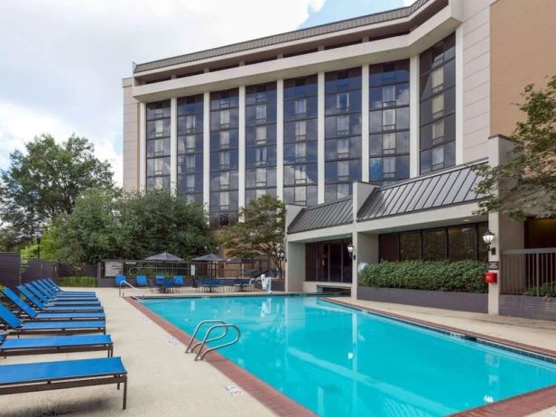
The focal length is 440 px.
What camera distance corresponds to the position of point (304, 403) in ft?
18.6

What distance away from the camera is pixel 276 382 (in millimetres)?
6585

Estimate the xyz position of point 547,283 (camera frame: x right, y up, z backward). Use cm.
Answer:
(758, -212, -1278)

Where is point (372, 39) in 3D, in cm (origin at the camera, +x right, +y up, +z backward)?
(874, 1577, -4122)

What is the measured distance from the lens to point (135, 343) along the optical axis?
25.7 ft

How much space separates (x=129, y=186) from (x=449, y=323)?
1671 inches

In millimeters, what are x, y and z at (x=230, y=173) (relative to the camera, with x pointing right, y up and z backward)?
(-4899, 3583, -44662)

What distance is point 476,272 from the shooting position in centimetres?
1466

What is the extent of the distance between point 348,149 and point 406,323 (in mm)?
30012

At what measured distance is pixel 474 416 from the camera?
4561 millimetres

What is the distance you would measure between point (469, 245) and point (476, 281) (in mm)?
2647

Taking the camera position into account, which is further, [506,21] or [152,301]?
[506,21]

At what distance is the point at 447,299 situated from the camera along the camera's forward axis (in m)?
15.4

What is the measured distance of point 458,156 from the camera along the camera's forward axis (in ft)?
110

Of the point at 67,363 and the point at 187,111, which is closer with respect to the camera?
the point at 67,363

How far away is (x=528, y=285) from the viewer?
44.2 ft

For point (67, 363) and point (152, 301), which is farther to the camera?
point (152, 301)

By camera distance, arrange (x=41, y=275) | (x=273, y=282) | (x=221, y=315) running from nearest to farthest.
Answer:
(x=221, y=315) → (x=41, y=275) → (x=273, y=282)

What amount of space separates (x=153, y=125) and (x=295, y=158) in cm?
1738

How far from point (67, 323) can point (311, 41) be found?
129 ft

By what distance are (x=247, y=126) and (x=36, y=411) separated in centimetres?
4168

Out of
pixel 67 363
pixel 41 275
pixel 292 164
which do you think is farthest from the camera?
pixel 292 164

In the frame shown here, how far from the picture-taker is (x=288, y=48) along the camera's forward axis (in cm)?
4310
